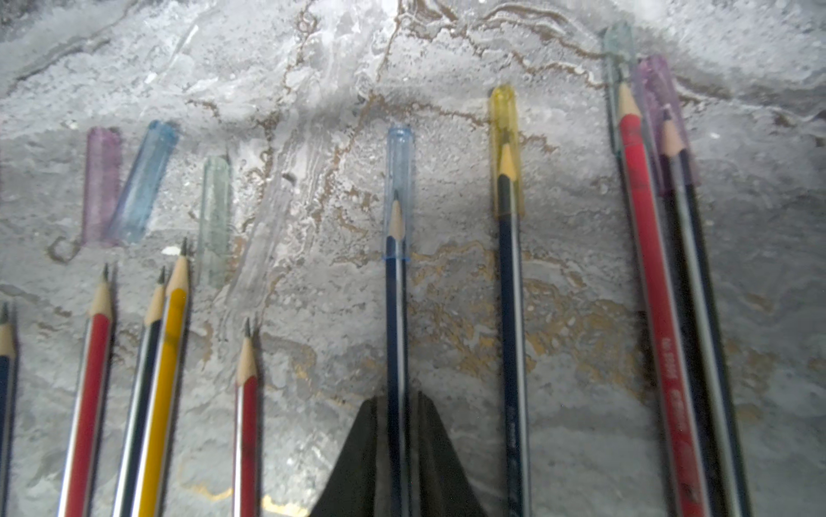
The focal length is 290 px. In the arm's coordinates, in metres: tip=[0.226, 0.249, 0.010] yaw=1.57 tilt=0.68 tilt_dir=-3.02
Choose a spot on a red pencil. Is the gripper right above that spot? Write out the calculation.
Red pencil: pixel (675, 397)
Going straight down, the gripper lands at: (401, 416)
Offset right in the image ≈ 0.084 m
Offset up in the image ≈ 0.009 m
Image right, in the arm's axes = (cos(yaw), sin(yaw)) = (cos(1.57), sin(1.57)) = (0.001, 1.000)
Image up, in the arm's axes = (-sin(yaw), cos(yaw)) = (-1.000, 0.001)
Move = offset right × image right + offset up × image up = 0.084 × (0.001, 1.000) + 0.009 × (-1.000, 0.001) = (-0.009, 0.084) m
Target = tip + move = (0.226, 0.249) + (-0.009, 0.084) = (0.217, 0.333) m
Length of the move = √((-0.009)² + 0.084²) = 0.084 m
Lined up (within 0.02 m)? 0.084 ≥ 0.02, so no
